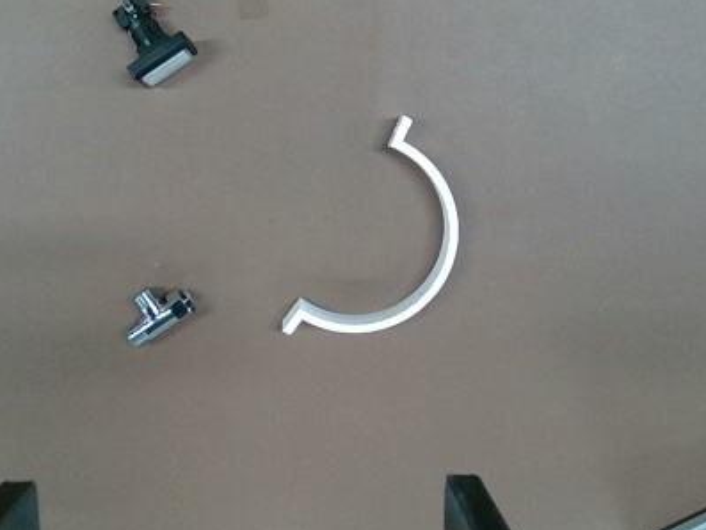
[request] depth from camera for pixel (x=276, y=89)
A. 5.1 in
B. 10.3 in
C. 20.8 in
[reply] C. 20.8 in
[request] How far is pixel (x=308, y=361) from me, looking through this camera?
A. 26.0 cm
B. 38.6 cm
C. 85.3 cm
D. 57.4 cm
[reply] D. 57.4 cm
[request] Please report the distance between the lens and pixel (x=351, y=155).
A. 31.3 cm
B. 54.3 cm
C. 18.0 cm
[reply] B. 54.3 cm
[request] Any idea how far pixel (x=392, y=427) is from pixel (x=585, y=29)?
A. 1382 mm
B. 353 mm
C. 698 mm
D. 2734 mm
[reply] B. 353 mm
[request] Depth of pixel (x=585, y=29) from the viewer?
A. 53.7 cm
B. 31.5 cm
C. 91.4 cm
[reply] A. 53.7 cm
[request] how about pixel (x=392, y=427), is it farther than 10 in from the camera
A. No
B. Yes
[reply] B. Yes
